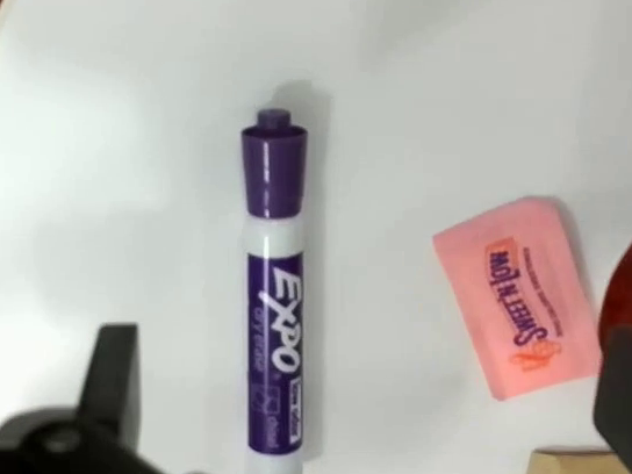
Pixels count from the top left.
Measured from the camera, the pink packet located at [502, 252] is 25.0 cm away.
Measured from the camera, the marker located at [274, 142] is 22.3 cm away.
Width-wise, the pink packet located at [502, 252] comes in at 3.5 cm.
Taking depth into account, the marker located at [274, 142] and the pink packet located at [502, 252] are 8.0 cm apart.
